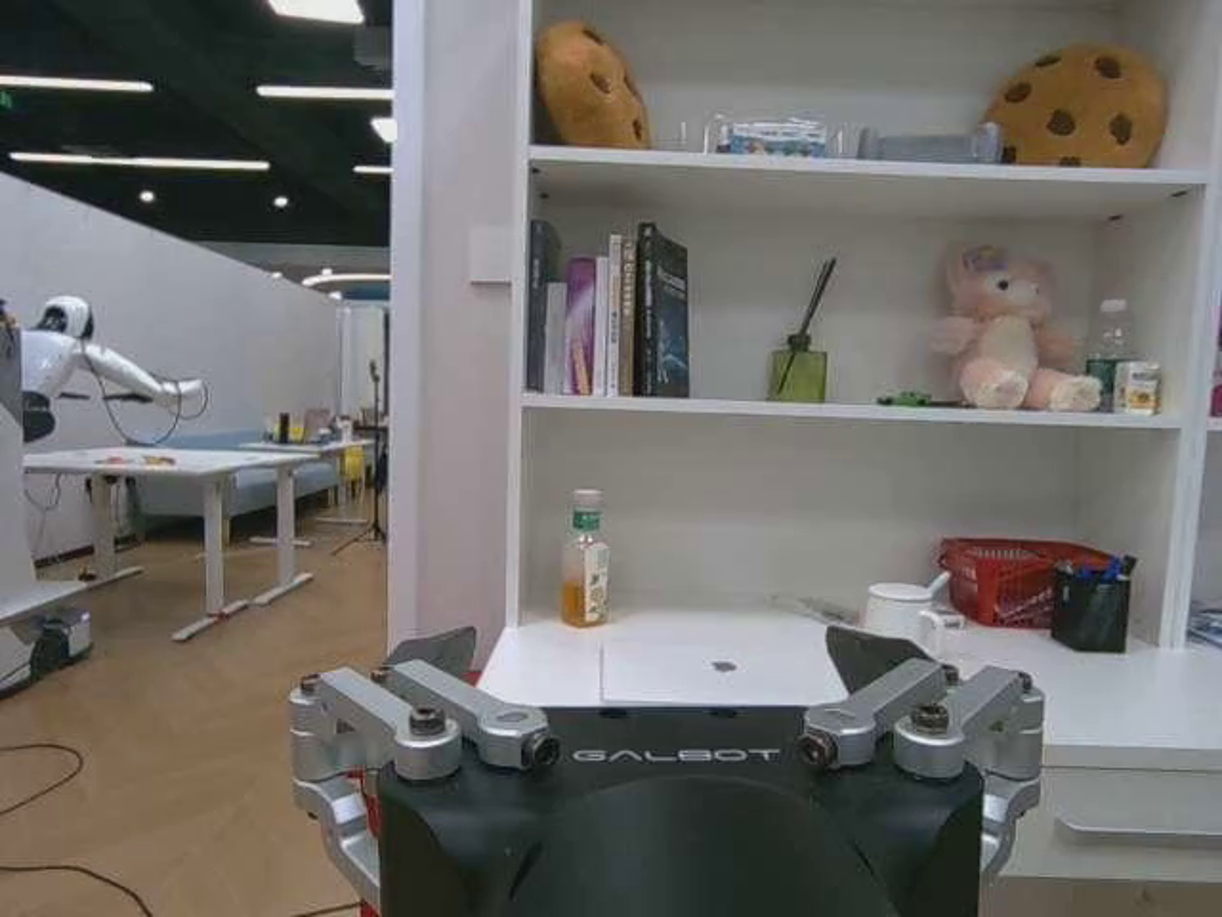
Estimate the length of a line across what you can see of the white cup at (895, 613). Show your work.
Physical size ~ 10.9 cm
Edges: (867, 607), (945, 624)
Size in the image = sqrt((945 - 867)**2 + (624 - 607)**2) = 80 px
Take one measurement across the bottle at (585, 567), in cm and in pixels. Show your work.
Physical size ~ 20.5 cm
Edges: (585, 490), (585, 627)
Size in the image = 627 - 490 = 137 px
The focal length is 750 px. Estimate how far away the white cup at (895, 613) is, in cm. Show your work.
Distance from the camera = focal length * physical size / size in the image = 750 * 10.9 / 80 = 102.2 cm
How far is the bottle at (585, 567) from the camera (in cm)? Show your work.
Distance from the camera = focal length * physical size / size in the image = 750 * 20.5 / 137 = 112.2 cm
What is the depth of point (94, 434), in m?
4.452
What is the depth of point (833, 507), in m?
1.335
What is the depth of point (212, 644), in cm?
321.6
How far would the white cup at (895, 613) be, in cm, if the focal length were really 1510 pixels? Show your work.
Distance from the camera = focal length * physical size / size in the image = 1510 * 10.9 / 80 = 205.7 cm
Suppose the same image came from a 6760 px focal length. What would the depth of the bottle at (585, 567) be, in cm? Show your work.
Distance from the camera = focal length * physical size / size in the image = 6760 * 20.5 / 137 = 1011.5 cm
